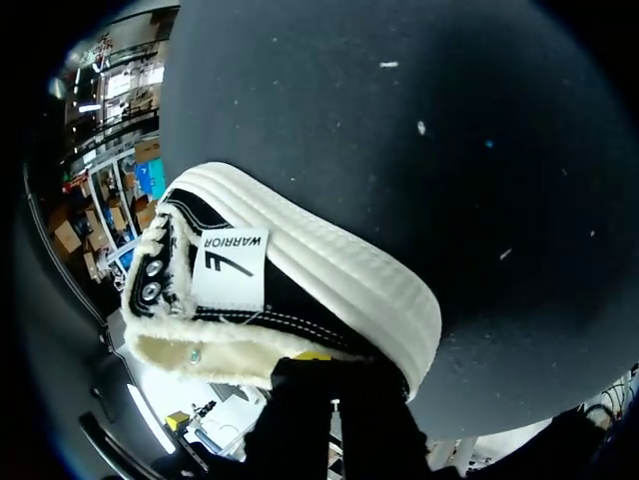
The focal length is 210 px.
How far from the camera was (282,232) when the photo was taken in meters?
0.092

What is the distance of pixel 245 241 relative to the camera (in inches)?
3.36

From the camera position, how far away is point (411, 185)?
6.9cm

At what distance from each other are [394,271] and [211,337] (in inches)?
2.97

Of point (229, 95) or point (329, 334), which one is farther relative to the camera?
point (229, 95)

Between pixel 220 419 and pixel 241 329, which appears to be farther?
pixel 220 419

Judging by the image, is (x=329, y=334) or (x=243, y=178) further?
(x=243, y=178)

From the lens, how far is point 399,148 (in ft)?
0.212

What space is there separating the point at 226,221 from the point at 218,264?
0.090 ft

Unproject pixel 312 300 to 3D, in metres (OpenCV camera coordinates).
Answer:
(-0.008, 0.016, 0.075)

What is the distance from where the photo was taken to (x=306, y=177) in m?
0.097

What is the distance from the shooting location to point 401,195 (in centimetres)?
7.3

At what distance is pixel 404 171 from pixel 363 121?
2.5cm

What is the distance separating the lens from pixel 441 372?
0.326 ft

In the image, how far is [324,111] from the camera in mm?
74

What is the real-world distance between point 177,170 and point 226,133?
0.695 feet

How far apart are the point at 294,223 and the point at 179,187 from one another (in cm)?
10.4

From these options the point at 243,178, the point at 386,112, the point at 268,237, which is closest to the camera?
the point at 386,112

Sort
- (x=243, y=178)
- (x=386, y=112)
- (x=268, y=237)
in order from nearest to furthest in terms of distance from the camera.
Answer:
1. (x=386, y=112)
2. (x=268, y=237)
3. (x=243, y=178)

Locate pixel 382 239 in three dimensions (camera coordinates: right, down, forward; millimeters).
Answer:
(21, -7, 87)

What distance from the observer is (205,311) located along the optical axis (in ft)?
0.231

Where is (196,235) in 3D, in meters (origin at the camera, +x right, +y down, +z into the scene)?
(-0.073, -0.011, 0.094)
